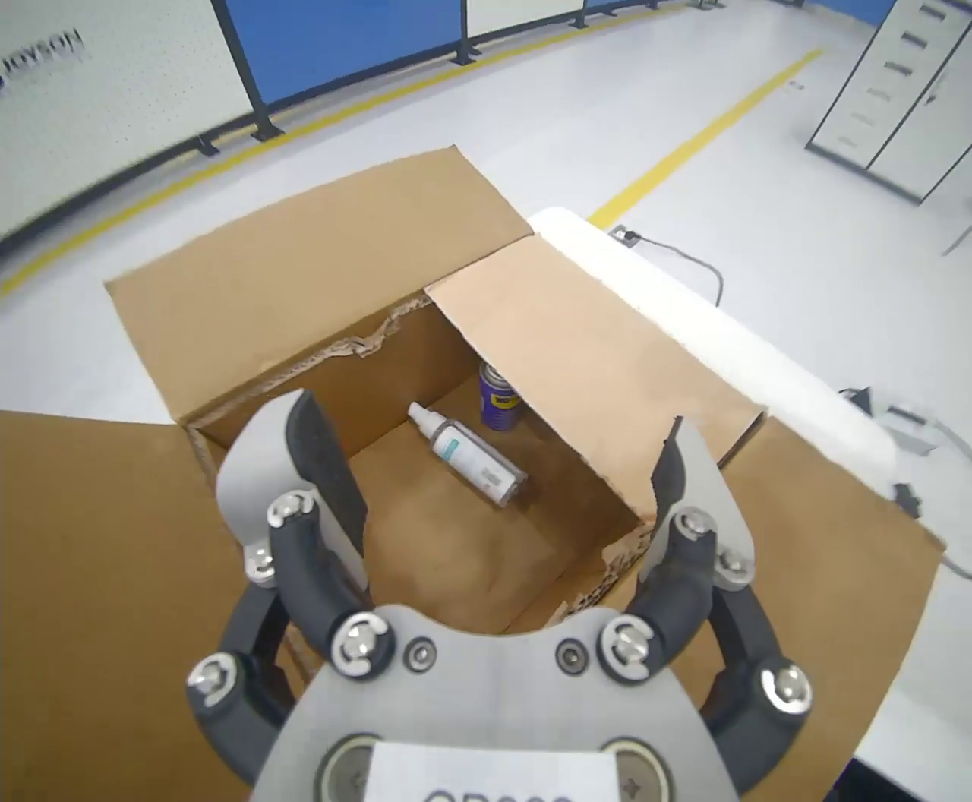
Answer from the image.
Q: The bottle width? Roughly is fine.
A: 40 millimeters
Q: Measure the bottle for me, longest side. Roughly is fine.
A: 137 millimeters
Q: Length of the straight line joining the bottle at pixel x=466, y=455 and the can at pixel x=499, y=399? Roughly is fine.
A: 62 millimeters
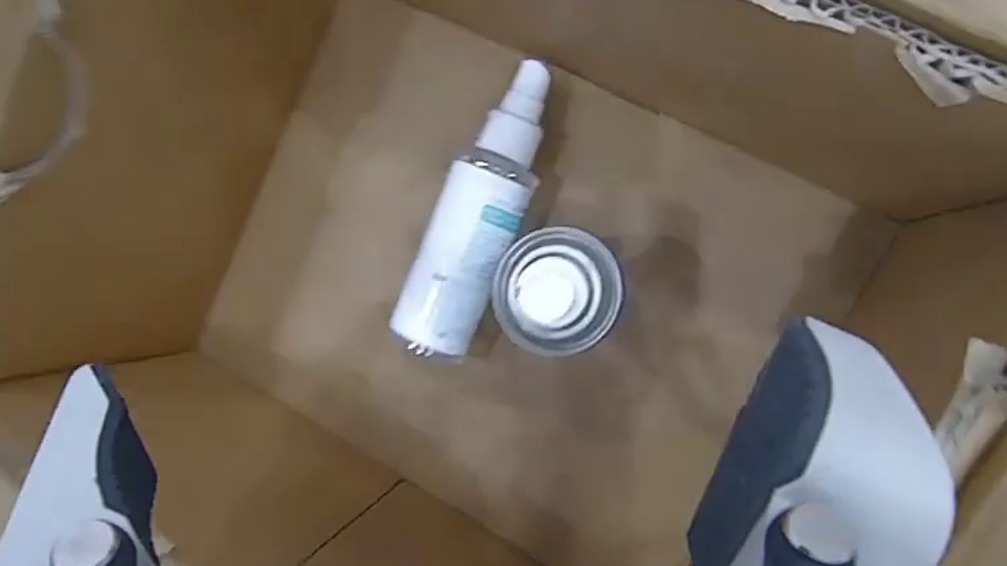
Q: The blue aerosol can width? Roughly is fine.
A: 56 millimeters
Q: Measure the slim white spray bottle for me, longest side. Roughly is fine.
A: 145 millimeters
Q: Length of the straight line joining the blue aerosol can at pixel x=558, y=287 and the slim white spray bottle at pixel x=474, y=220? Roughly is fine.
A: 48 millimeters
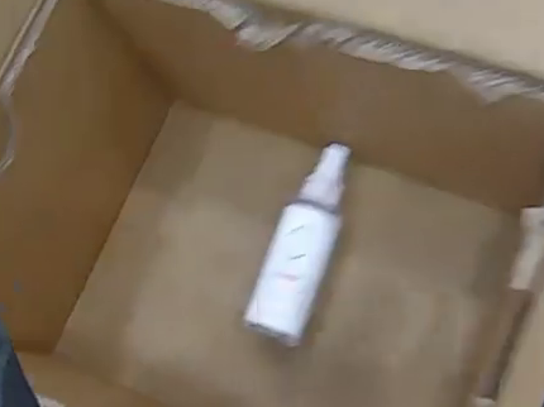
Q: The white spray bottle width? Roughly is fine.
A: 42 millimeters
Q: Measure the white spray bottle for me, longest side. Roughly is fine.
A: 138 millimeters
